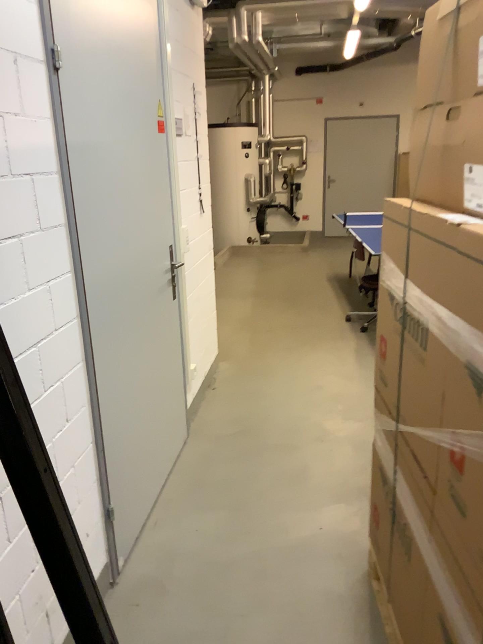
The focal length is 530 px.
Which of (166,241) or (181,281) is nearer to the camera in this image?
(166,241)

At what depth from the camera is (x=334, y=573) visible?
1979 mm

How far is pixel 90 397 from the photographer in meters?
1.73

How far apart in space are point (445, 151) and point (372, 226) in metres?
3.54

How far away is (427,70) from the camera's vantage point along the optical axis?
139cm

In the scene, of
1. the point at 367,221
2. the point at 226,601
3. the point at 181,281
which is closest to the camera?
the point at 226,601

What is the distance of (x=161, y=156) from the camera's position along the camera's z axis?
241 centimetres

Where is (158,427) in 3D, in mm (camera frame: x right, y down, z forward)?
(-372, 512, 2422)

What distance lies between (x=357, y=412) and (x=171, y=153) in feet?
5.92

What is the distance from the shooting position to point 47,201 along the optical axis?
1479 mm

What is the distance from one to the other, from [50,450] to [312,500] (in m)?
1.30

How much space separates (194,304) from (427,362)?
1.96 metres

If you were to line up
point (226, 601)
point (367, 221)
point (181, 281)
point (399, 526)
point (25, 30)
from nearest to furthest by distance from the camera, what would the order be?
point (25, 30) < point (399, 526) < point (226, 601) < point (181, 281) < point (367, 221)

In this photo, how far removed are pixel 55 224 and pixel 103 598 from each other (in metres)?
1.33

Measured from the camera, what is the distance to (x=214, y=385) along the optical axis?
3.62 metres

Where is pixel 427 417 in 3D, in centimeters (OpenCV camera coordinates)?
(45, 25, 128)

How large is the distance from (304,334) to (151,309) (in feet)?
7.90

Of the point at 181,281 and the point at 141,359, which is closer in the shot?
the point at 141,359

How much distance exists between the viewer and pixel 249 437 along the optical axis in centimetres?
295

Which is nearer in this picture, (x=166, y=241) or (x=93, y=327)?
(x=93, y=327)

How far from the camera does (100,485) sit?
1798 millimetres

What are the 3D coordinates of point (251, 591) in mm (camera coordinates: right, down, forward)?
(40, 996, 1923)

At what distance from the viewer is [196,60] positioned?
286 centimetres
